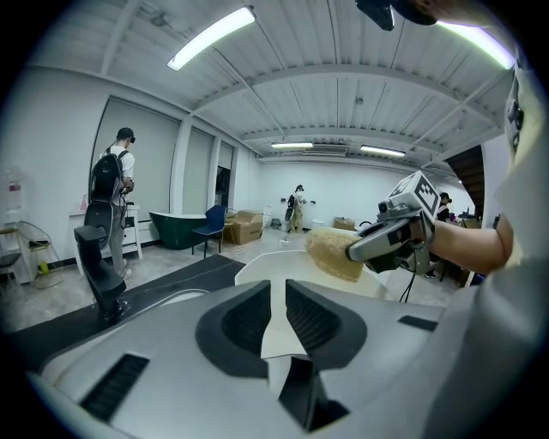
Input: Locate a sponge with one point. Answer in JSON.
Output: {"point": [334, 254]}
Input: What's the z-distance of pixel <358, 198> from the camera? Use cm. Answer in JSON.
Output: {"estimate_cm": 389}
